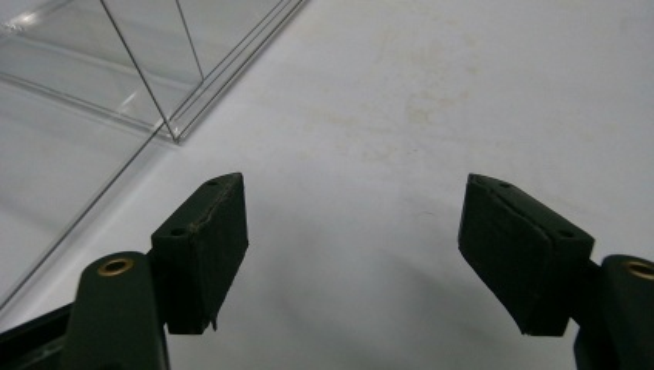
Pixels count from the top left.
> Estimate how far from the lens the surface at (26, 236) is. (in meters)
about 0.125m
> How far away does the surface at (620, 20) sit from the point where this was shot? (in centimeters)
about 21.5cm
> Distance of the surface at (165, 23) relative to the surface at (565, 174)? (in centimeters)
about 23.1cm
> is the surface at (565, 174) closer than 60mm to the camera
no
